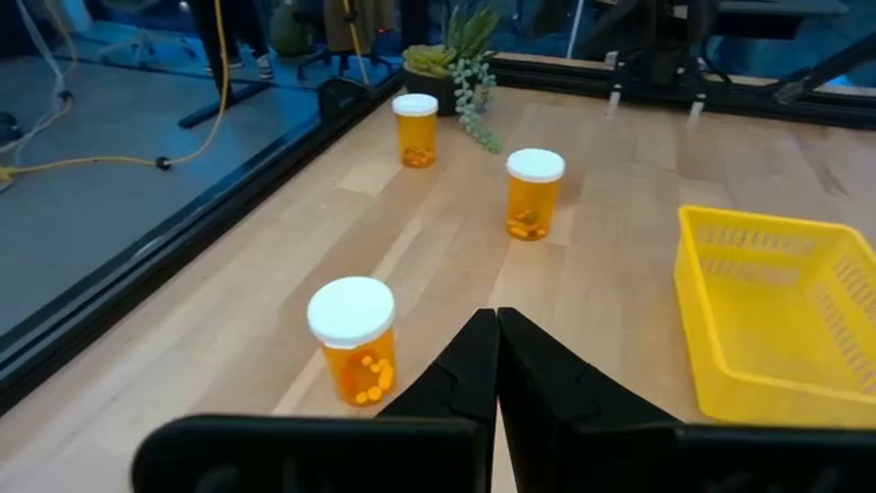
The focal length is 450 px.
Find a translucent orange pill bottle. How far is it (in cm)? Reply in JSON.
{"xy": [537, 165], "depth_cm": 35.9}
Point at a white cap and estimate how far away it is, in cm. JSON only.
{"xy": [351, 307], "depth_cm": 24.2}
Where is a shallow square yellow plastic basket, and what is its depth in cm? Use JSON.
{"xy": [774, 273], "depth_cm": 33.1}
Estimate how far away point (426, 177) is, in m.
0.47
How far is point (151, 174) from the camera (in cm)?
221.5
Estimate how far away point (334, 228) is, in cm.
40.3
